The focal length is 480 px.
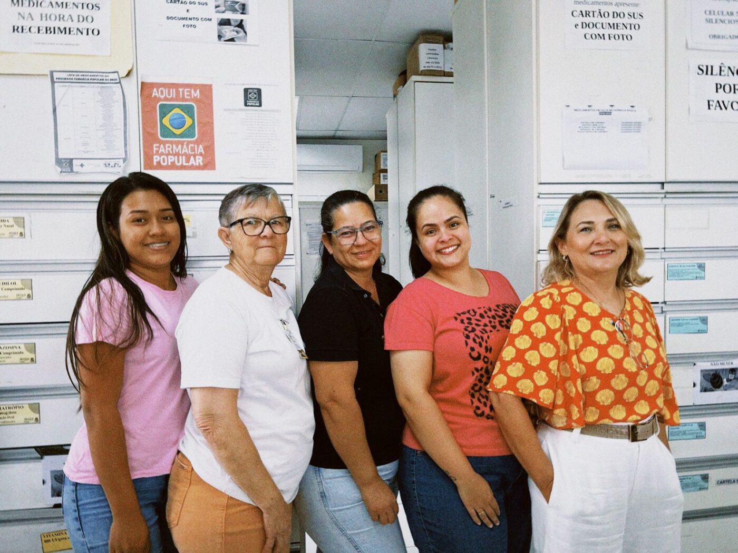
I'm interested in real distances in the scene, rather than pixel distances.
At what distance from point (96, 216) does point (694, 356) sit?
2.06 m

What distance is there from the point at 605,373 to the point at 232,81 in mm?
1363

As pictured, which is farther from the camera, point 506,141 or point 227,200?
point 506,141

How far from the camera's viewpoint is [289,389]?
1171 millimetres

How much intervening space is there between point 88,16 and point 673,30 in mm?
1934

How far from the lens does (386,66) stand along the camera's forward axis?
4.13 meters

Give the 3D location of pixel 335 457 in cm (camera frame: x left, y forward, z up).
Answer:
(9, 127, -48)

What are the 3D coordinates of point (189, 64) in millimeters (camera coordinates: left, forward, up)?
(552, 1464, 652)

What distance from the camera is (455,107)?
2396mm

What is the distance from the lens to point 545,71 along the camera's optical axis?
5.30 ft

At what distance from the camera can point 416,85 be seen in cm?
323

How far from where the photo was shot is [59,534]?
1475 millimetres

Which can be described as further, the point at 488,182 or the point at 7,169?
the point at 488,182

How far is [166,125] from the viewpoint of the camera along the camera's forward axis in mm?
1459

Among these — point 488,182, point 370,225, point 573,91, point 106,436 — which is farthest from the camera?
point 488,182

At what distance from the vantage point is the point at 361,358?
1271 mm

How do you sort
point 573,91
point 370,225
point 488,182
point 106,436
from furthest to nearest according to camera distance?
1. point 488,182
2. point 573,91
3. point 370,225
4. point 106,436

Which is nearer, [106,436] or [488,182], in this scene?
[106,436]

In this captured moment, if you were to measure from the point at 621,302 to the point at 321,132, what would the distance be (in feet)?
18.7

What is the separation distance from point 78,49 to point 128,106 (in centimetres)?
21

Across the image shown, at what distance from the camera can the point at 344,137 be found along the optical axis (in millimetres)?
6754

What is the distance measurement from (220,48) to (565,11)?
1150 mm

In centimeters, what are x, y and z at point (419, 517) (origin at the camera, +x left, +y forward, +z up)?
(-13, 127, -64)
